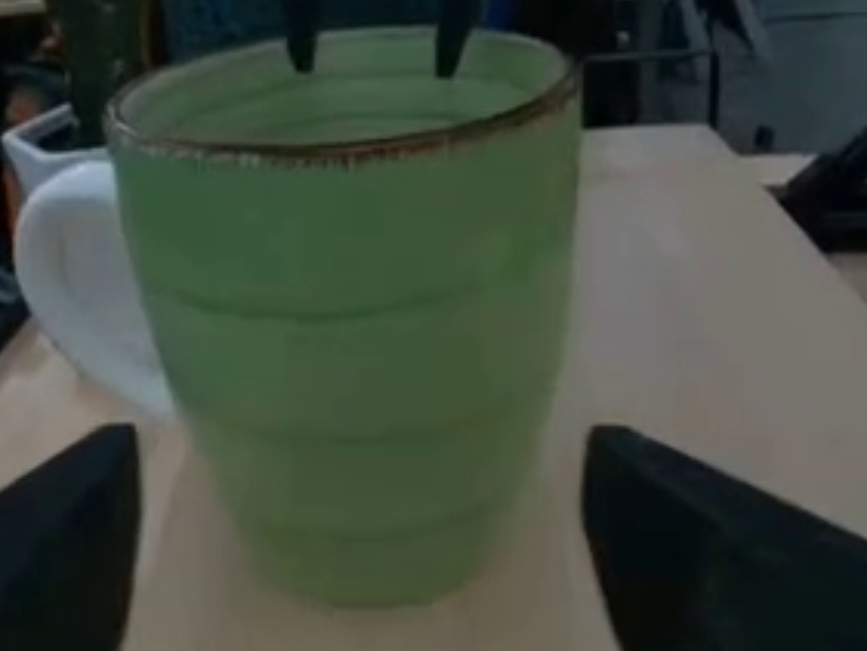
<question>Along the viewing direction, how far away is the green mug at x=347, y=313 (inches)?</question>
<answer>Roughly 6.5 in.</answer>
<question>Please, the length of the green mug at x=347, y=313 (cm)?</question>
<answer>12.1 cm.</answer>
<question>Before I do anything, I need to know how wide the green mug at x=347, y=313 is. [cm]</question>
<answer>I'd put it at 8.0 cm.</answer>
